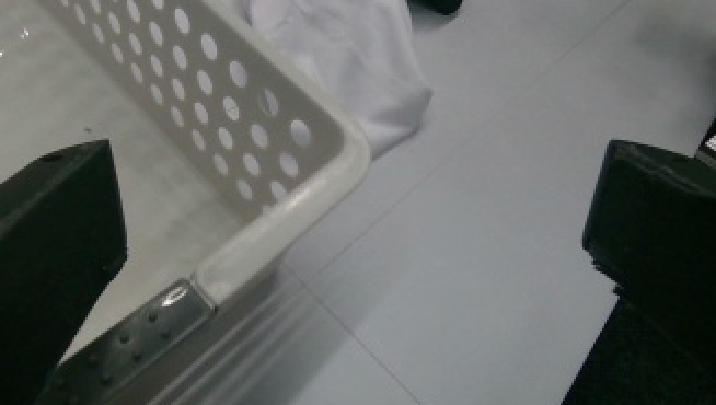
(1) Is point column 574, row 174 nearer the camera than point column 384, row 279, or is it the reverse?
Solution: point column 384, row 279
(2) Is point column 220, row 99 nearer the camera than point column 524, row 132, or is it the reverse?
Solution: point column 220, row 99
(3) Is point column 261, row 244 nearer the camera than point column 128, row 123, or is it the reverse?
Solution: point column 261, row 244
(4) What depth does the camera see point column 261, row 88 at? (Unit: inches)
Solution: 5.9 in
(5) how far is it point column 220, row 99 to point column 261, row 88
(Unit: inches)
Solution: 1.0 in
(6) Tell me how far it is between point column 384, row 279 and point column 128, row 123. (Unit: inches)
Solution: 5.4 in
